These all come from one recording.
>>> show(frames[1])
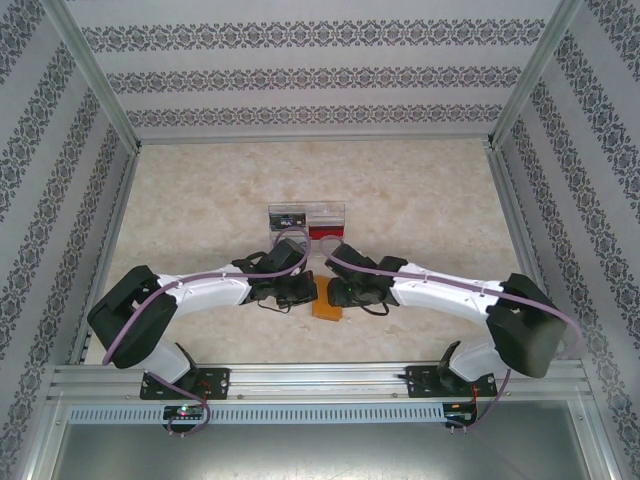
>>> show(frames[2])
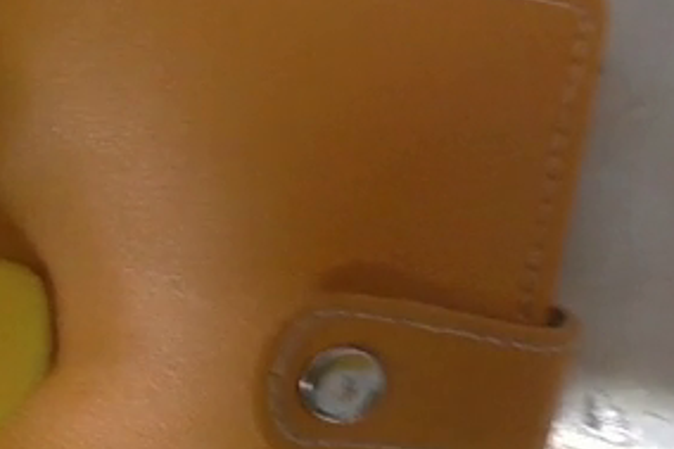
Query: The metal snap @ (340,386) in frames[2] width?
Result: 0.010 metres.
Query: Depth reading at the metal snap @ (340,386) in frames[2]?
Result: 0.114 metres.
